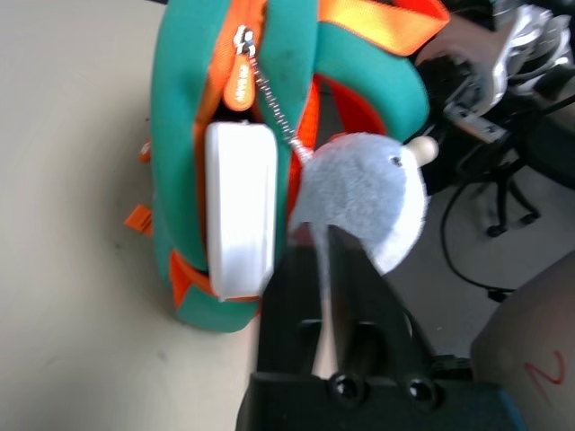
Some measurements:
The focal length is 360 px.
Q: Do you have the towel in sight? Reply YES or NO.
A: NO.
Q: What's the z-distance of the spot at pixel (278,19) from the camera? Roughly is fine.
A: 15 cm.
Q: i need the depth for the orange-and-teal fabric backpack at pixel (181,127)
Roughly is fine. Don't guess: give 'n/a' if it isn't shown.
A: 16 cm.
